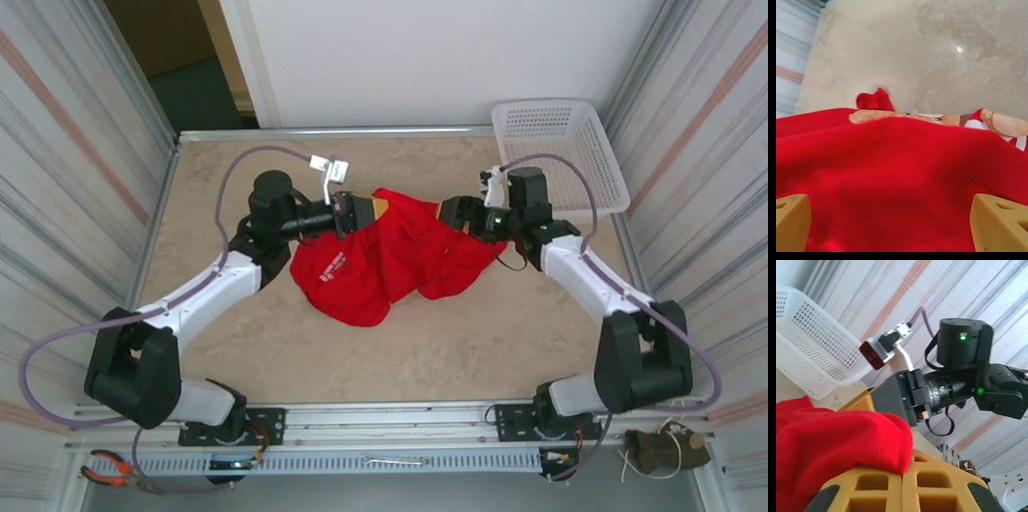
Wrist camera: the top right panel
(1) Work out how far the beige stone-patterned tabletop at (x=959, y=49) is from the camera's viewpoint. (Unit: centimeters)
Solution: approx. 33.0 centimeters
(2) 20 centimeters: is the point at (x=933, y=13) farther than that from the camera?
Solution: yes
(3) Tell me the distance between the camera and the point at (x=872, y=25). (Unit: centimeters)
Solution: approx. 50.4 centimeters
